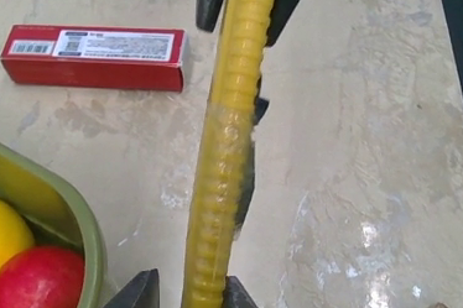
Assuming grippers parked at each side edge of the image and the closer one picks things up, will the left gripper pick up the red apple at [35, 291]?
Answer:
yes
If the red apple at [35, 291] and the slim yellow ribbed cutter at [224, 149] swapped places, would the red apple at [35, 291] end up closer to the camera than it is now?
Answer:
yes
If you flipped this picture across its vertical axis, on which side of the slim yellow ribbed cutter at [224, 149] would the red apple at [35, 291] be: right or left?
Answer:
right
